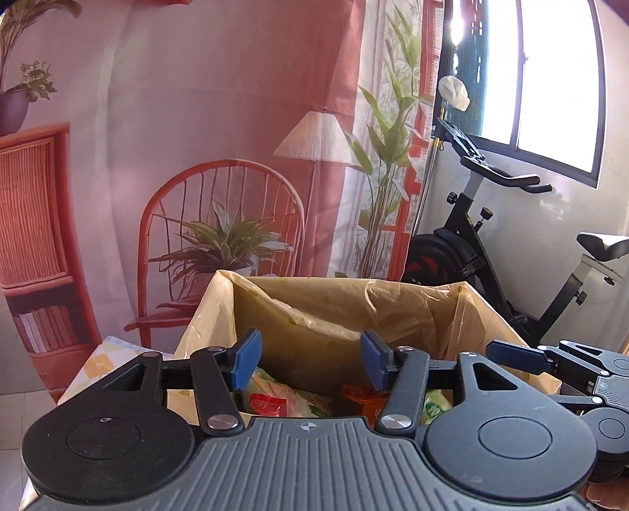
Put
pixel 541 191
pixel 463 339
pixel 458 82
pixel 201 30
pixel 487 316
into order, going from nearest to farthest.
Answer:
pixel 487 316
pixel 463 339
pixel 201 30
pixel 541 191
pixel 458 82

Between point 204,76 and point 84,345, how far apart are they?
0.607 metres

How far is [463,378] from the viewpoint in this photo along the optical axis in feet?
0.247

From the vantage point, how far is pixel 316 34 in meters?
0.521

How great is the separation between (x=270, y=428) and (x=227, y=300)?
243 mm

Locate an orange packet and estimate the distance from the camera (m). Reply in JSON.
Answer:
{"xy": [364, 401], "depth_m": 0.327}

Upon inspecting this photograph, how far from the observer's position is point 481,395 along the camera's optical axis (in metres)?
0.064

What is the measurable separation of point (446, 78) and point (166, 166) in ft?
4.983

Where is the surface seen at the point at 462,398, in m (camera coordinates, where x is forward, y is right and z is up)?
(0.069, 0.043, -0.037)

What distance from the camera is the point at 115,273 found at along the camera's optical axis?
0.501 metres

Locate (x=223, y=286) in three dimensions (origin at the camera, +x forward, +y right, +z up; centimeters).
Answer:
(28.8, -8.5, -2.1)

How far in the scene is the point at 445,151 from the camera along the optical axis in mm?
1357

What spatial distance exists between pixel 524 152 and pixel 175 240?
152.3 centimetres

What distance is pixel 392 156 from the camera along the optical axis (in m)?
0.831

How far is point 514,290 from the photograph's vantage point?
112.2 centimetres

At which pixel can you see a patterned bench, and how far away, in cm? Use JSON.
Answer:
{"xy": [100, 364], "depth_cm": 39.8}

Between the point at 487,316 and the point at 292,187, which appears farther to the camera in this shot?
the point at 292,187

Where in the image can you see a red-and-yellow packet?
(271, 401)

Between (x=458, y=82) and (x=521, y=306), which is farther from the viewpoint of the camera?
(x=458, y=82)

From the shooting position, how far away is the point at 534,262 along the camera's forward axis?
1021mm
